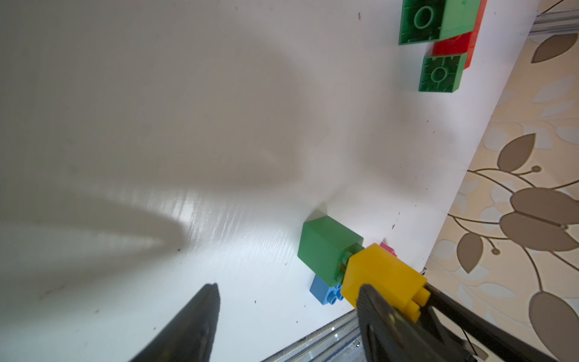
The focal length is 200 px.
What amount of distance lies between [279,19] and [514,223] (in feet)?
2.546

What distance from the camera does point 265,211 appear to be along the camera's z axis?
0.438ft

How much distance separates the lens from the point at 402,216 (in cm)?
32.0

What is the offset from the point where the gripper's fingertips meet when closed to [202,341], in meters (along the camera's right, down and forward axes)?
(-0.035, 0.010, -0.015)

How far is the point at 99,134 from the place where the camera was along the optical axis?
7.1 cm

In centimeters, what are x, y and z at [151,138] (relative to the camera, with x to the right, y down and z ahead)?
(-5.5, -1.6, 8.1)

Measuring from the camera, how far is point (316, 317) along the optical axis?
235 millimetres

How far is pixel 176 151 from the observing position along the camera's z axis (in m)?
0.089

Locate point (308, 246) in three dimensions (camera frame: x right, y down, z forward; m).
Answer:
(0.016, 0.049, 0.162)

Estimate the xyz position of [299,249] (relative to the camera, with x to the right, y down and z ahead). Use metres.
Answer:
(0.009, 0.054, 0.169)

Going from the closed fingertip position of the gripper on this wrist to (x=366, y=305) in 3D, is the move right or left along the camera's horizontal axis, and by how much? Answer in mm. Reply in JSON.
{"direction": "right", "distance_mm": 33}

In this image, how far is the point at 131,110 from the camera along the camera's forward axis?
75 millimetres

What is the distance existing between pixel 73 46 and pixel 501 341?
0.728 ft

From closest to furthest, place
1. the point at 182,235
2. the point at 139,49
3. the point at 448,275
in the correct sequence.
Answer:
the point at 139,49
the point at 182,235
the point at 448,275

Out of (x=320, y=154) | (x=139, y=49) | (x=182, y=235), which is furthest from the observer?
(x=320, y=154)

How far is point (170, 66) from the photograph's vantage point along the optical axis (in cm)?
7.8

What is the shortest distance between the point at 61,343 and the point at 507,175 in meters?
0.858

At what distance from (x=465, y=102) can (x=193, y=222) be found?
457 millimetres

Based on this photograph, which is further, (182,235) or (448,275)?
(448,275)

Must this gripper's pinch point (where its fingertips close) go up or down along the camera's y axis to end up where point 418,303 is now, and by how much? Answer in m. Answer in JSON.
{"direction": "down", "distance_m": 0.020}

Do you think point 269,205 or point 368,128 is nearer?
point 269,205

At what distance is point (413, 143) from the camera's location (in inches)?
10.07

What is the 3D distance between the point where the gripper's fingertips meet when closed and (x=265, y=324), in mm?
104

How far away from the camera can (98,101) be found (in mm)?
69

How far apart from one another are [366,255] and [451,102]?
297 mm

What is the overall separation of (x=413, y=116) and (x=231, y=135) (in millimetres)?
223

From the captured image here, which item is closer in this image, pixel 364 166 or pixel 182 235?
pixel 182 235
